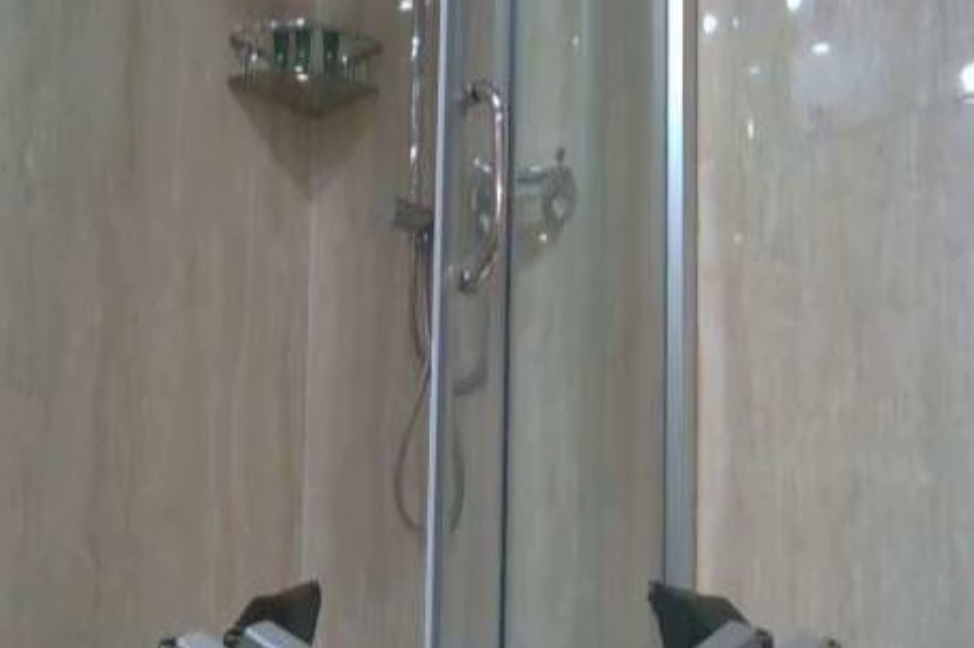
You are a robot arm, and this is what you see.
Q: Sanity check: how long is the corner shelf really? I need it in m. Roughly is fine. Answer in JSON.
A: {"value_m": 0.3}
